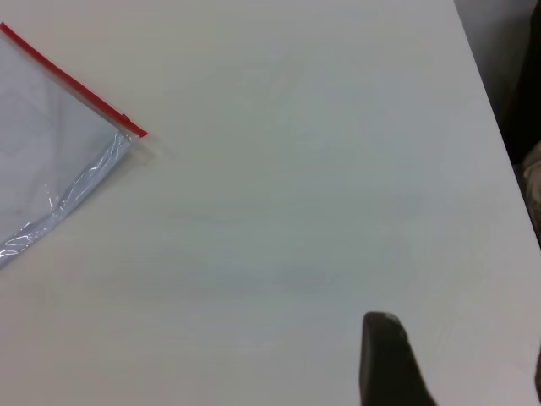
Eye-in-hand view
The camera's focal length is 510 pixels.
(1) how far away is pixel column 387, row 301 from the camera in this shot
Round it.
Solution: Its depth is about 19 inches.
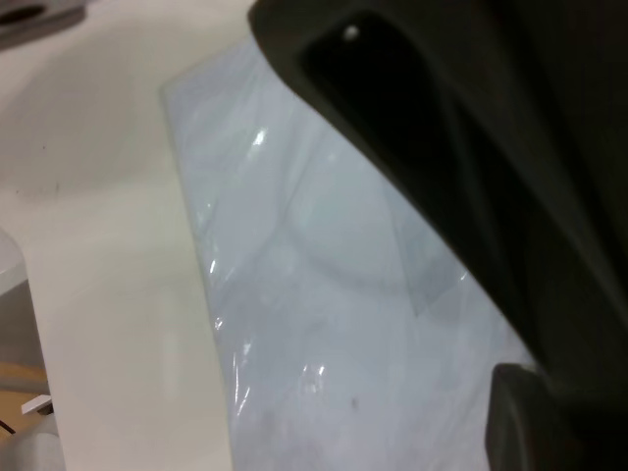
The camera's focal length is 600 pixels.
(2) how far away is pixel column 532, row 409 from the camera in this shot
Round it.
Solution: Its depth is about 4 inches.
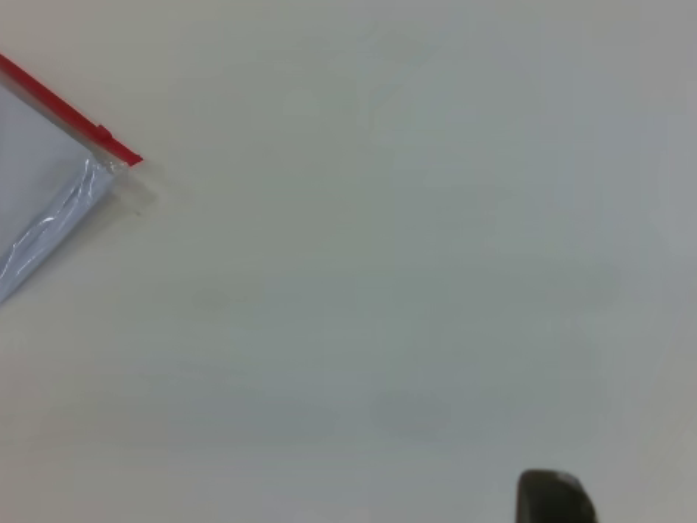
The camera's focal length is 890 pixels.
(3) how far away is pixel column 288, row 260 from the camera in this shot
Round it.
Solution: Its depth is about 22 inches.
